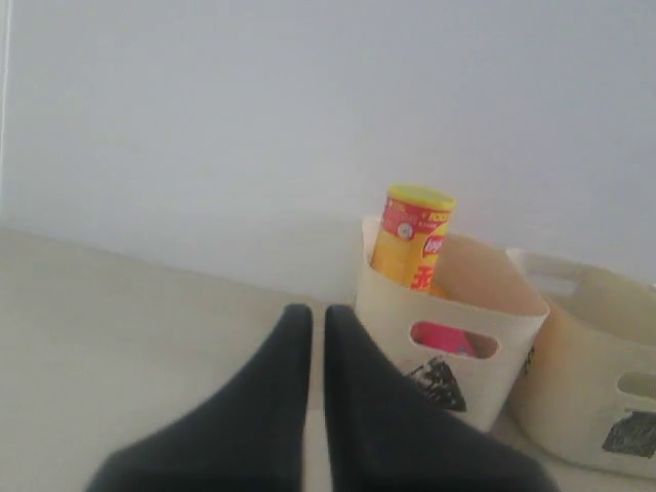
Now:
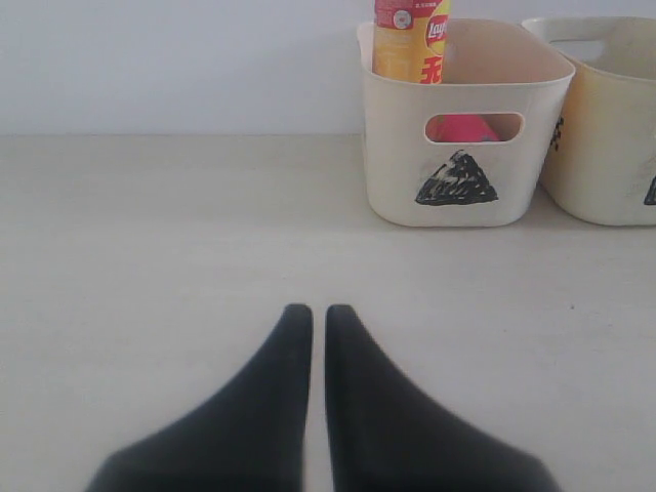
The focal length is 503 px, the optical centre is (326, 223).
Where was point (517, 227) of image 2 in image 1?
hidden
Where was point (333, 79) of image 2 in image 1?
[332, 256]
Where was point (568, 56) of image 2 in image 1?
[544, 296]
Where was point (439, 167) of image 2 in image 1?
[417, 367]
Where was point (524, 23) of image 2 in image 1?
[508, 251]
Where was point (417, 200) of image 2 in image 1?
hidden
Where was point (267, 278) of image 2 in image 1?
hidden
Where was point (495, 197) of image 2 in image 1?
[464, 408]
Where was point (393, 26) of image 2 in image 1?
[396, 233]
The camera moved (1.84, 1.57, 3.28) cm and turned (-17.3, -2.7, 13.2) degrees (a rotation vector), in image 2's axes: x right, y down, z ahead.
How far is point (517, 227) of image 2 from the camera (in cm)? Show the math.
Match in image 1: hidden, so can't triangulate
Depth ≈ 49.7 cm
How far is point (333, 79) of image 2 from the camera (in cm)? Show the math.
Match in image 1: (332, 256)
Lens distortion: small
Corrected for the turn = (332, 256) rotated by (17.3, 2.7, -13.2) degrees = (346, 98)
Parallax in y = 98 − 79 = 19 px
Pixels from centre = 98 − 223 = -125 px
Depth = (focal length × move down − pixels from centre × move ahead) ÷ parallax = (503 × 1.57 − (-125) × 3.28) ÷ 19 = (789.71 − (-410)) ÷ 19 = 1199.71 ÷ 19 = 63.1 cm
